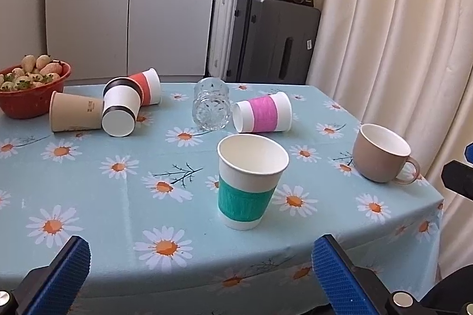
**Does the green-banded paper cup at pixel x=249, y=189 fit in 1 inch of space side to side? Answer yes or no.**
no

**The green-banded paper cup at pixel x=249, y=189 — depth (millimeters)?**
287 millimeters

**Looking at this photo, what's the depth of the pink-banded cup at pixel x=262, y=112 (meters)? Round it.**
0.49 meters

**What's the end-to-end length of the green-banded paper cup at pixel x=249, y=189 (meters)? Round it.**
0.10 meters

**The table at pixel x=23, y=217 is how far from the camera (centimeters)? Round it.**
30 centimeters

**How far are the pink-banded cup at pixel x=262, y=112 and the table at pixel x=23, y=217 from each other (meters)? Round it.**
0.40 meters

